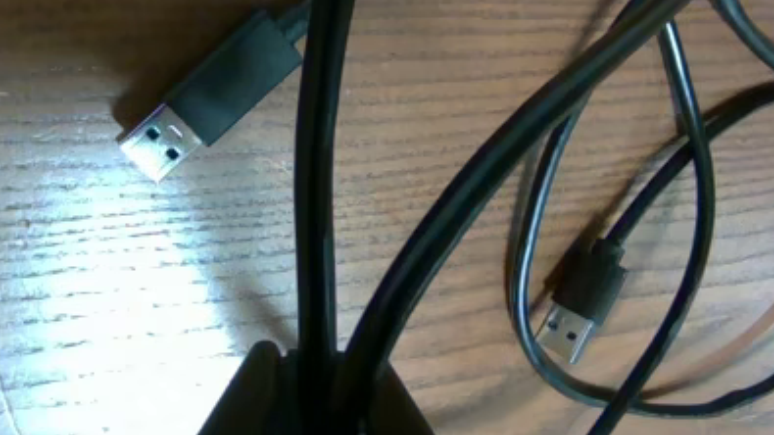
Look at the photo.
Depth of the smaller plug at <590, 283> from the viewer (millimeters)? About 182 mm.
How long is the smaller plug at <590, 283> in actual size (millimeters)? About 38 mm.
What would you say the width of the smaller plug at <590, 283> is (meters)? About 0.017 m.
